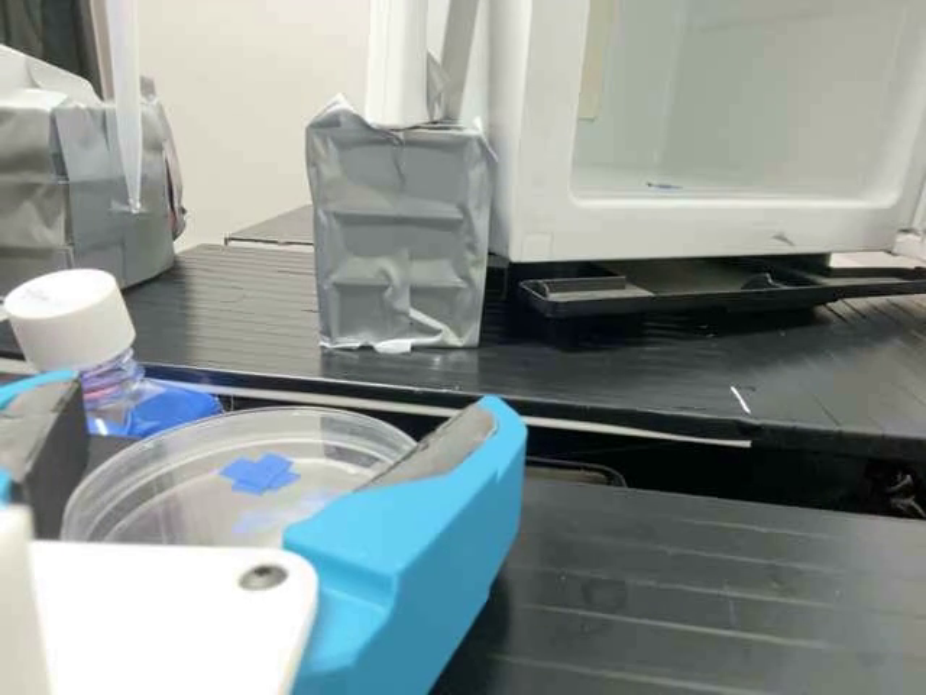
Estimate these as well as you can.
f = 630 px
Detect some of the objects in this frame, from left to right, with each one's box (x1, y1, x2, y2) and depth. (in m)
- silver taped box: [0, 46, 184, 297], 0.359 m
- clear bottle: [4, 269, 221, 437], 0.239 m
- silver taped box: [307, 98, 495, 352], 0.320 m
- white microwave: [467, 0, 926, 262], 0.663 m
- black plastic tray: [519, 259, 926, 319], 0.403 m

